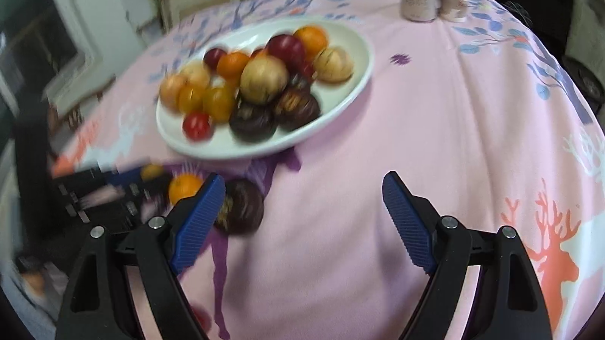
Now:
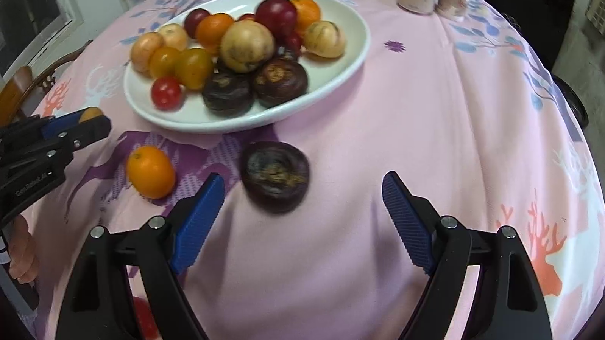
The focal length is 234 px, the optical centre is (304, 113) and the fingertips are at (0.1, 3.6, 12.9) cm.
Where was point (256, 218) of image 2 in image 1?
[275, 234]
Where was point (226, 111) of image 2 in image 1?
[251, 139]
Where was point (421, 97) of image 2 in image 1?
[427, 105]
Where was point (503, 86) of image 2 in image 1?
[508, 81]
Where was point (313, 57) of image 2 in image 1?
[324, 82]
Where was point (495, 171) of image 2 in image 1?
[500, 166]
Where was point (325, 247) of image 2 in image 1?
[334, 254]
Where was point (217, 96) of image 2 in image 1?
[242, 127]
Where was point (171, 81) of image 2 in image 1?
[200, 116]
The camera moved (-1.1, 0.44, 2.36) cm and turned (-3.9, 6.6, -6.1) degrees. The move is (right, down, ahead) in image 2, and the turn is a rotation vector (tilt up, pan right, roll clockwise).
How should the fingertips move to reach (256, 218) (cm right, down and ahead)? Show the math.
In image 1: (275, 234)
Lens distortion: too large to triangulate
Depth ≈ 13.2 cm
Right of the camera ≈ -3.0 cm
Down from the camera ≈ 6.5 cm
Offset = (right, down, depth) − fingertips = (-3.0, 6.5, 13.2) − (0.1, 3.6, 12.9) = (-3.1, 2.9, 0.3) cm
Between the fingers? no
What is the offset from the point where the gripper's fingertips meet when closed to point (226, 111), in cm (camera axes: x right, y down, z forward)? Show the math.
In image 1: (251, 139)
Lens distortion: small
With the camera's turn undone = (251, 139) rotated by (3.9, -6.6, 6.1) degrees = (220, 116)
Parallax in x = 220 − 226 = -6 px, too small to triangulate
Depth ≈ 16.6 cm
Right of the camera ≈ -5.7 cm
Down from the camera ≈ -0.1 cm
Offset = (right, down, depth) − fingertips = (-5.7, -0.1, 16.6) − (0.1, 3.6, 12.9) = (-5.8, -3.7, 3.7) cm
Between the fingers? no
